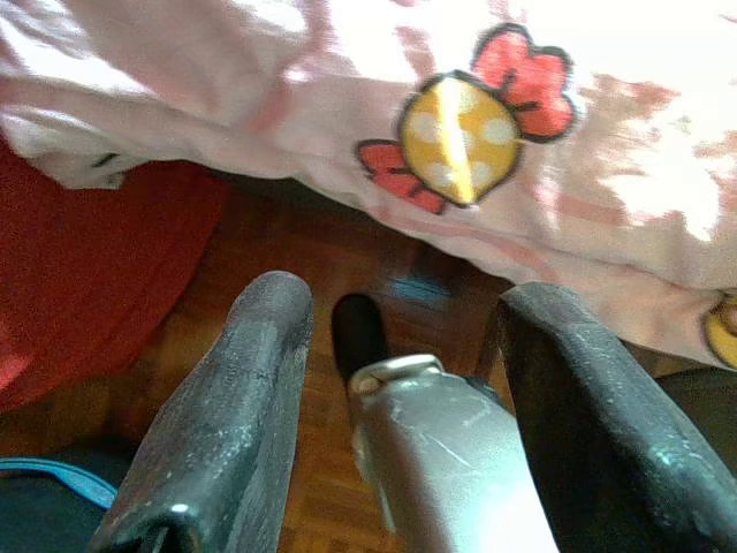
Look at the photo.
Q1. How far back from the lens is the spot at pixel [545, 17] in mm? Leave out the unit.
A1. 193

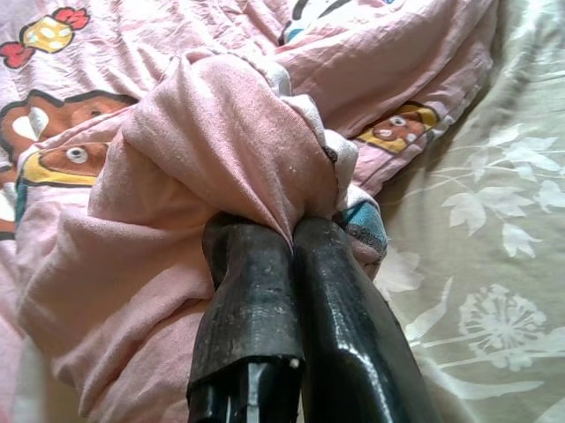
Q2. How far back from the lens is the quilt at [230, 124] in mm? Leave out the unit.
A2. 90

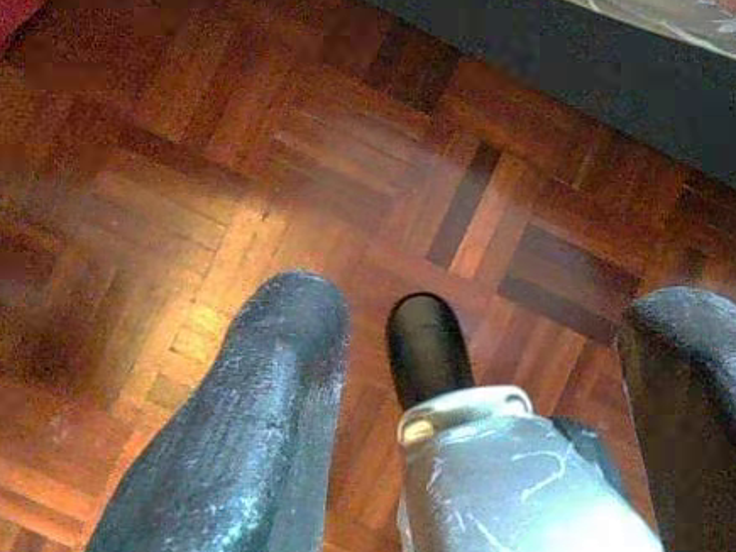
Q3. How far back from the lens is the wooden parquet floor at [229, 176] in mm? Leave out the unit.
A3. 675

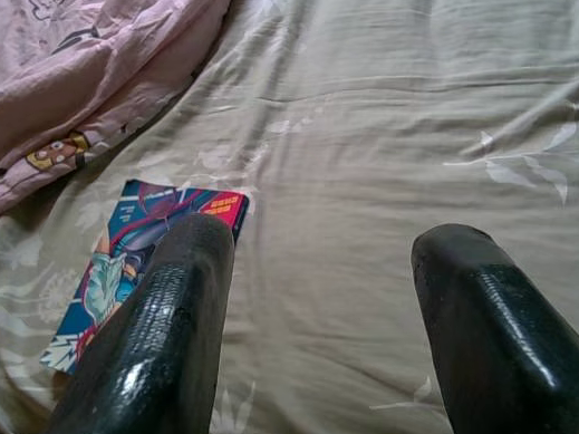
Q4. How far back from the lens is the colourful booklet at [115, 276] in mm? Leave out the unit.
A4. 456

